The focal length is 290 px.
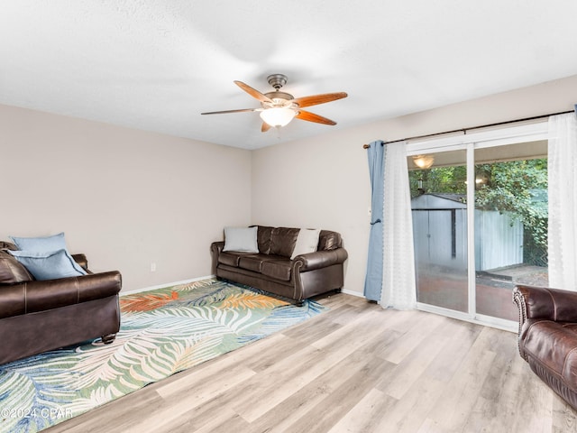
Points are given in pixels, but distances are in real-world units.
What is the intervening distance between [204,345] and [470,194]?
3.18 meters

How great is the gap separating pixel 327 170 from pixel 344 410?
3358 millimetres

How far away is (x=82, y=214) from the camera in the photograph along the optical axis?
388 centimetres

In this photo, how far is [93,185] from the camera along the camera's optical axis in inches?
156

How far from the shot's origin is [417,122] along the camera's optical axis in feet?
11.9

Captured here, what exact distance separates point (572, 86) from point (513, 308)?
220 centimetres

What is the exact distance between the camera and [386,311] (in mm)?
3574

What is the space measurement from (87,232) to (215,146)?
2.44 metres

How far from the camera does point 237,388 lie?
6.71ft

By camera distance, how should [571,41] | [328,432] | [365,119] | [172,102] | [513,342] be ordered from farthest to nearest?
[365,119]
[172,102]
[513,342]
[571,41]
[328,432]

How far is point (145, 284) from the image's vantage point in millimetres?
4445

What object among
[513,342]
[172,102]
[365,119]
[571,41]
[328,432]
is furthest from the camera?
[365,119]

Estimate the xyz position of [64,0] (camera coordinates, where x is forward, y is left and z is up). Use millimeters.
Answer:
(1674, 1273, 1227)

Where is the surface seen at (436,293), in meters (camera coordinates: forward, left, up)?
(3.61, -1.82, -0.95)

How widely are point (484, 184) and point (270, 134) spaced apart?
299 centimetres

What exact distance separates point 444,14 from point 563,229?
2.17m

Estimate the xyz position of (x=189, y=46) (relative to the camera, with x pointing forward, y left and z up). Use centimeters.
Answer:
(213, 71, 123)

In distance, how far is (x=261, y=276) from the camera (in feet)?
14.0

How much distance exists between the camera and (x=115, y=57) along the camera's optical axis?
2.28 meters

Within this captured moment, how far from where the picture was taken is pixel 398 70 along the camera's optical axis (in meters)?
2.54

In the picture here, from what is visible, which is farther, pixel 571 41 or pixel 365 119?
pixel 365 119

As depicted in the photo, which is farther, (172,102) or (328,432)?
(172,102)

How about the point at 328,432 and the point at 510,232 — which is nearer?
the point at 328,432
